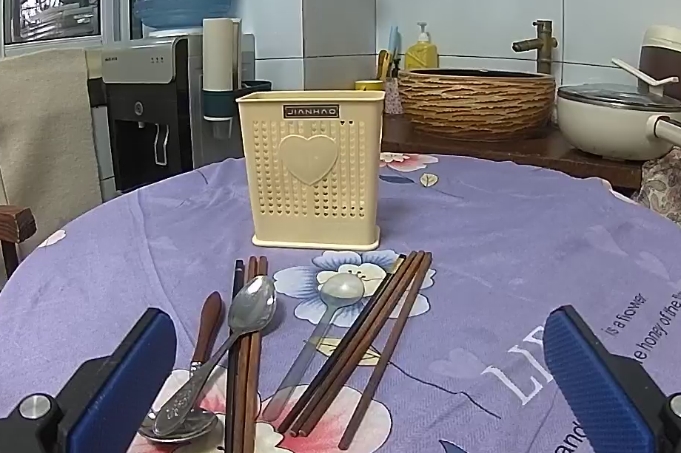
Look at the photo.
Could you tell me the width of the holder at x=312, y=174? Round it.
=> 13 cm
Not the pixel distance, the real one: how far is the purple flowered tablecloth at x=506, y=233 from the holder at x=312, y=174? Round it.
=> 21 cm
